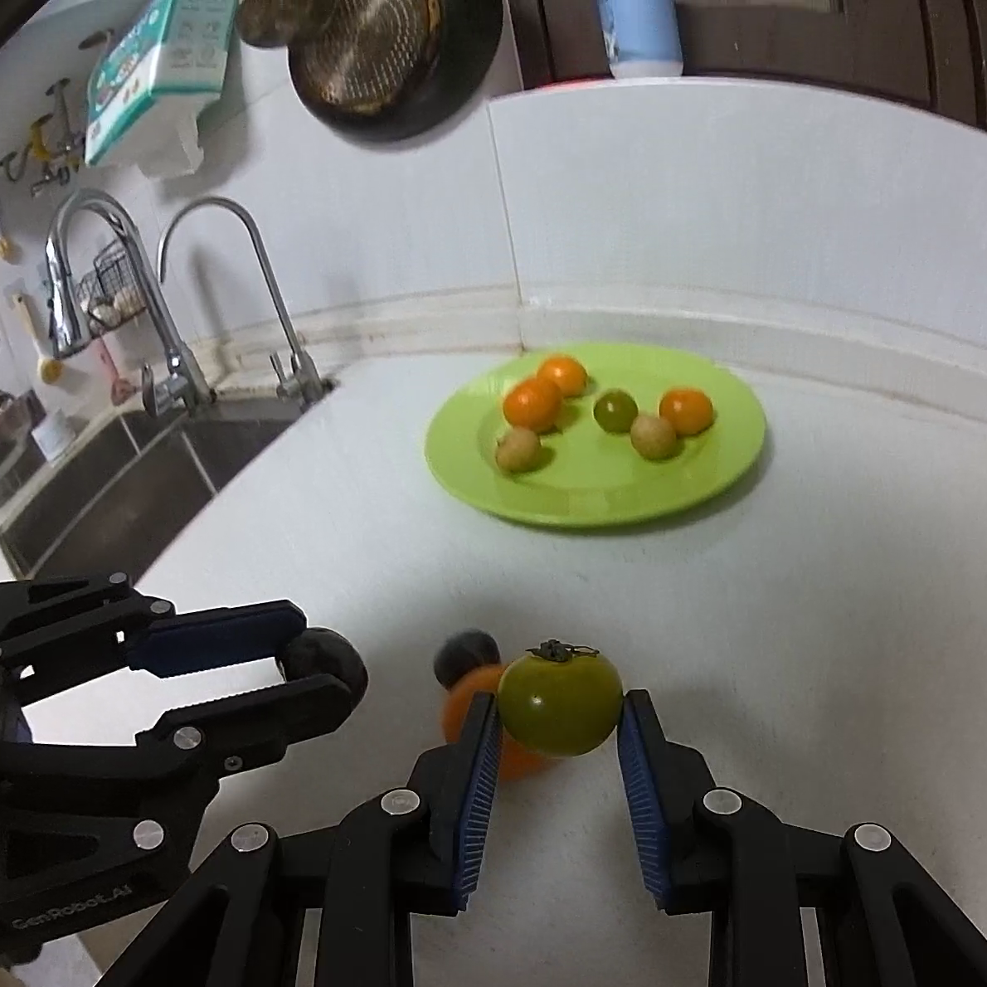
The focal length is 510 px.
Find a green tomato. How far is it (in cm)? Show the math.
Location: (558, 699)
Edges: (499, 685), (619, 713)
Size in the image = √((619 - 499)² + (713 - 685)²) = 123 px
True size ≈ 2.8 cm
Depth = focal length × true size / size in the image = 510 × 2.8 / 123 = 11.6 cm
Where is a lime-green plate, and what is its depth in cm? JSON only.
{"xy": [590, 478], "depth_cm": 29.1}
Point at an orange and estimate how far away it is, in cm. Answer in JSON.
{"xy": [683, 407], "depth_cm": 29.3}
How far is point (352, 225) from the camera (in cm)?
40.5
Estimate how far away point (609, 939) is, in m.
0.13
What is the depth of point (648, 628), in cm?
22.0
